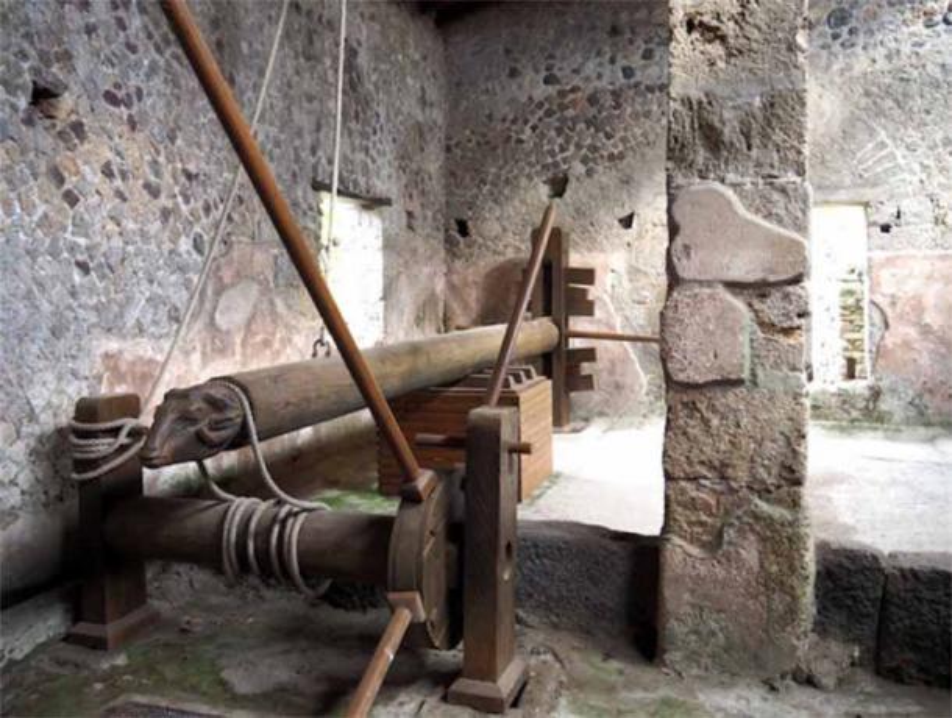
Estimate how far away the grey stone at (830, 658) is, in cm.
188.0
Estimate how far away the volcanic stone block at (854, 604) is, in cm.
193.0
